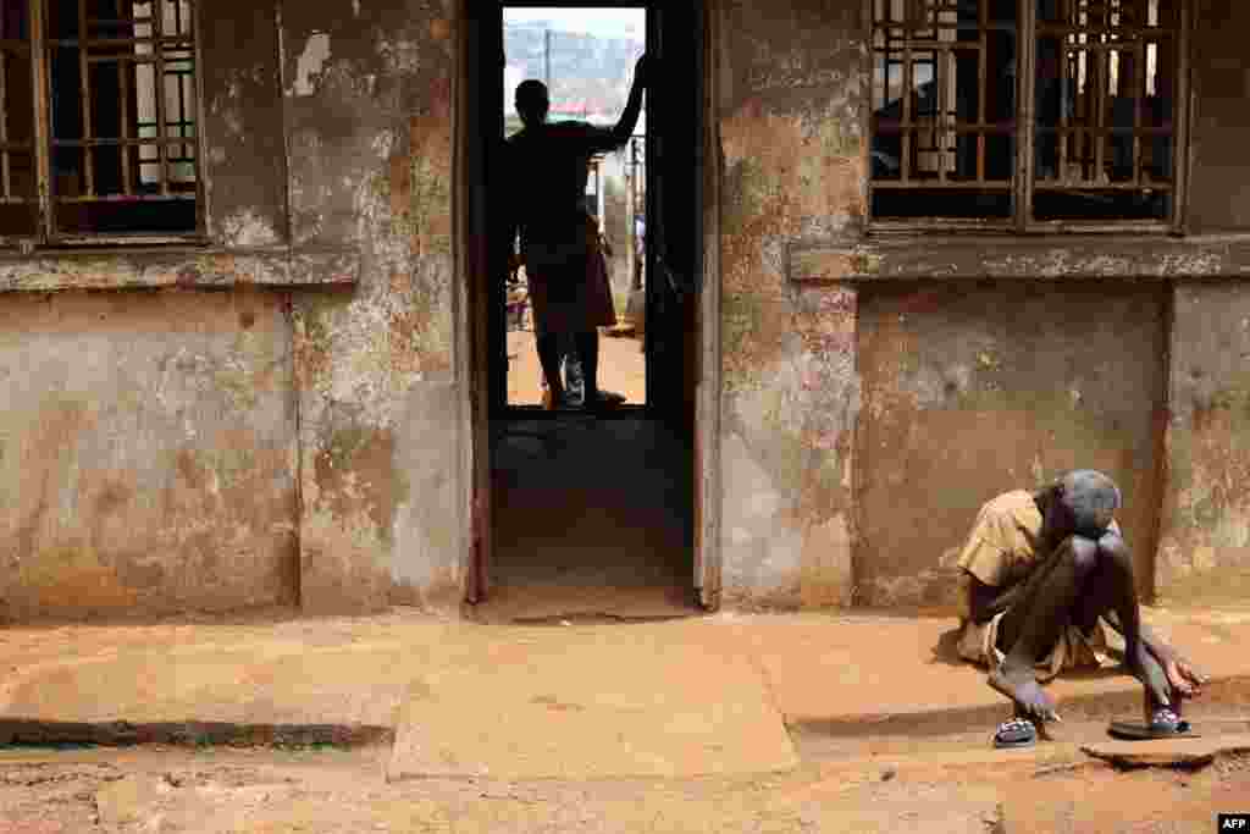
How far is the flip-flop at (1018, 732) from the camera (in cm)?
517.2
